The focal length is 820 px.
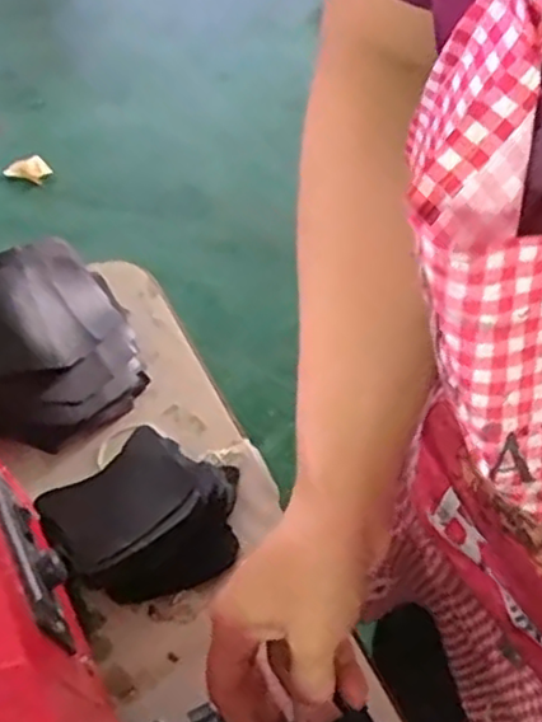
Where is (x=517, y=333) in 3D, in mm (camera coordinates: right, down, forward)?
(66, -7, 213)

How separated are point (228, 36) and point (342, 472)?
5.475 feet

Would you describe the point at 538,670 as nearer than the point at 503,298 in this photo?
No

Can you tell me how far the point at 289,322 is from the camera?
4.910 feet

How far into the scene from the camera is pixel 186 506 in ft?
1.702

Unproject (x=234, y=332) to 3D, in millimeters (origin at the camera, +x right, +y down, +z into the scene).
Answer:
(-62, -52, 1498)

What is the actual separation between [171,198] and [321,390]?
1380 mm

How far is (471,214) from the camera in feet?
0.701

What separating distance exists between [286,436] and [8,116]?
3.145 ft

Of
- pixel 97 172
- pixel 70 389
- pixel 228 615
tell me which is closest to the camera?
pixel 228 615

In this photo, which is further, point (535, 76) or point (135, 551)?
point (135, 551)

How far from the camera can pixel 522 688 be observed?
491 millimetres

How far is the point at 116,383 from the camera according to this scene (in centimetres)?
59.5

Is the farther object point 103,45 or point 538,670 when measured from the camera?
point 103,45

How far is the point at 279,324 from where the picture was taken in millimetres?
1495

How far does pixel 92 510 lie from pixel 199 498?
67 mm

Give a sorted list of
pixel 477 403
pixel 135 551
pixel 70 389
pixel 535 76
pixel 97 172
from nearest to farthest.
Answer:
pixel 535 76, pixel 477 403, pixel 135 551, pixel 70 389, pixel 97 172

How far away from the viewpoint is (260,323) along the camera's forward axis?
4.913 feet

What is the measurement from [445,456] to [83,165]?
4.958ft

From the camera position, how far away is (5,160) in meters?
1.730

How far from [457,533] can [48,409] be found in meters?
0.280

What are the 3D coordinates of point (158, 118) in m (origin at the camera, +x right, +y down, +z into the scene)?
(-0.236, -0.519, 1.793)

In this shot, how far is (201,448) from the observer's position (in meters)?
0.588
